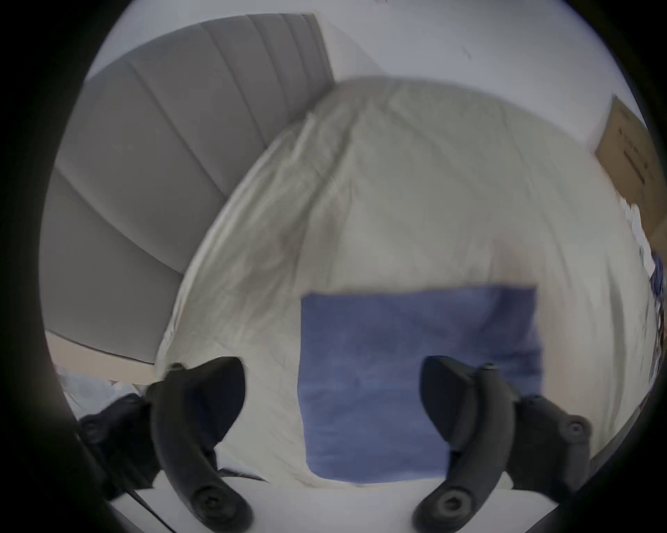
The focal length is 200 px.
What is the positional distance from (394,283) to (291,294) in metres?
0.123

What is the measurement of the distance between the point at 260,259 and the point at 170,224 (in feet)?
0.551

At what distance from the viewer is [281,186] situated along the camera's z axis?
0.327 m

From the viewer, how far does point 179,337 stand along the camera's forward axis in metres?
0.241

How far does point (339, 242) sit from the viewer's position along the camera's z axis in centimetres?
25.3

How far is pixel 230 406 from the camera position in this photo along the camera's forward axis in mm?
70

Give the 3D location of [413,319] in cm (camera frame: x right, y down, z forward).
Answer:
(8.2, 5.3, 18.8)

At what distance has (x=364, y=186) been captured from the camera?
11.29 inches

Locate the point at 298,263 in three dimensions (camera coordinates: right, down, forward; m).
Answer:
(-0.046, -0.005, 0.252)

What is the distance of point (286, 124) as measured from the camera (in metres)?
0.447

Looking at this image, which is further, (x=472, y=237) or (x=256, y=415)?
(x=472, y=237)

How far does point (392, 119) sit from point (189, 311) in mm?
570

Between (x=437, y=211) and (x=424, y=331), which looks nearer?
(x=424, y=331)

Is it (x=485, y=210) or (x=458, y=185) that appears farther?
(x=458, y=185)

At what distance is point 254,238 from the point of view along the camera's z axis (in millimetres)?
288

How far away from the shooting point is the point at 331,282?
0.233 meters

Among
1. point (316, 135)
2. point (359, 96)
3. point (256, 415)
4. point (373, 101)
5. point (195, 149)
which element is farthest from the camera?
point (359, 96)

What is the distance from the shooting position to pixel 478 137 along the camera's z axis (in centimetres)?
30.3

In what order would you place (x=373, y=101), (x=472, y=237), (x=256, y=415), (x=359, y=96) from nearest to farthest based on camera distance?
(x=256, y=415) → (x=472, y=237) → (x=373, y=101) → (x=359, y=96)

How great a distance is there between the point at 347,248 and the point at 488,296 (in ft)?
0.594

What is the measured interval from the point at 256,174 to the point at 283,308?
304 millimetres

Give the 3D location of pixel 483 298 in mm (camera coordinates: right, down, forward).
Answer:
(166, 35, 176)

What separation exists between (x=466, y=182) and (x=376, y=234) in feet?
0.624
